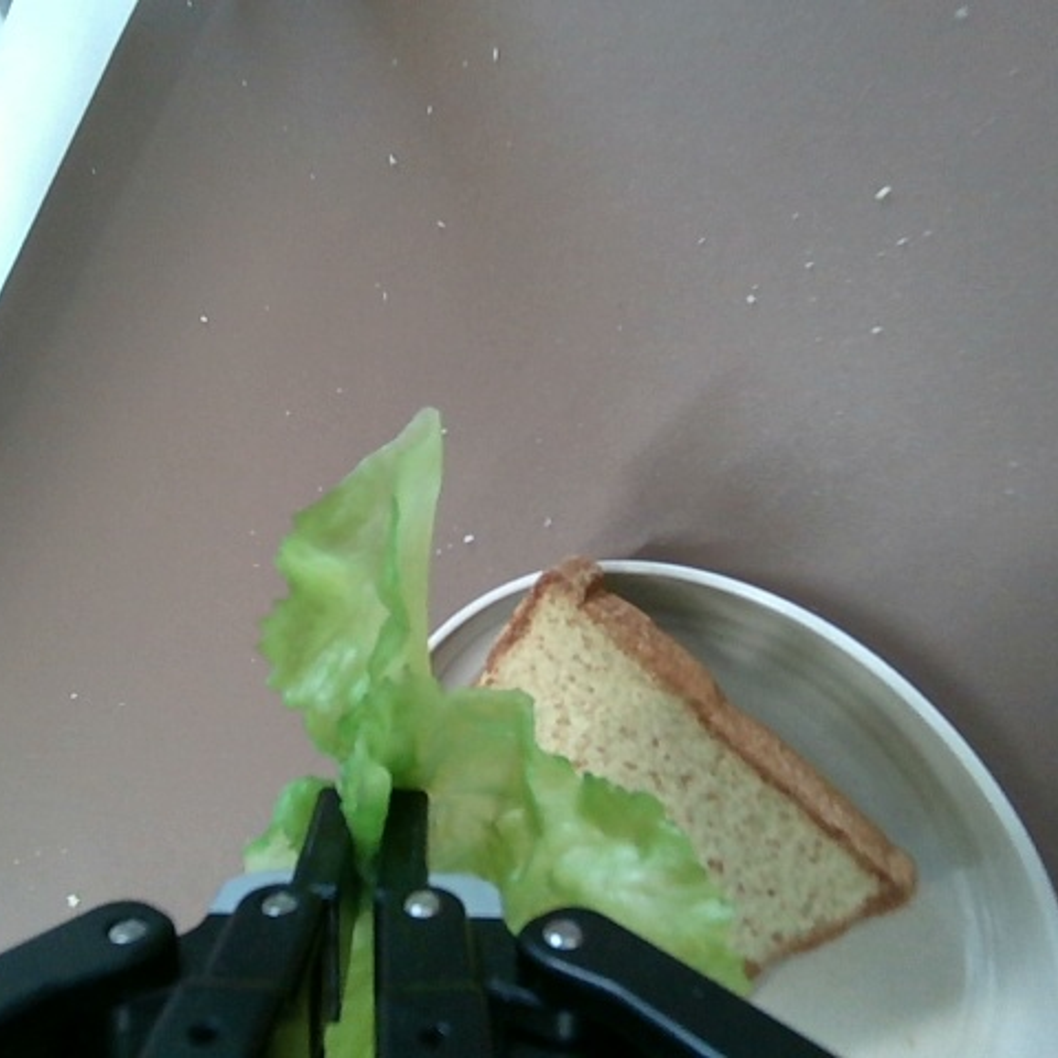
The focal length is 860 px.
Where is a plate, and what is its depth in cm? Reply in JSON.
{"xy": [964, 970], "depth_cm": 20.4}
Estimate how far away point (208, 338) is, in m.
0.37
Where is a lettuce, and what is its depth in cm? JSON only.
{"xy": [547, 832], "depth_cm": 15.3}
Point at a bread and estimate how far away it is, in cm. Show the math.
Pixel: (631, 706)
Edge pixels: (514, 613), (844, 929)
Apparent size = sqrt((844 - 514)**2 + (929 - 613)**2) = 457 px
Actual size ~ 11.1 cm
Depth = focal length * actual size / apparent size = 860 * 11.1 / 457 = 20.9 cm
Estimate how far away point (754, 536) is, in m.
0.24
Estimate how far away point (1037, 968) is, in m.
0.18
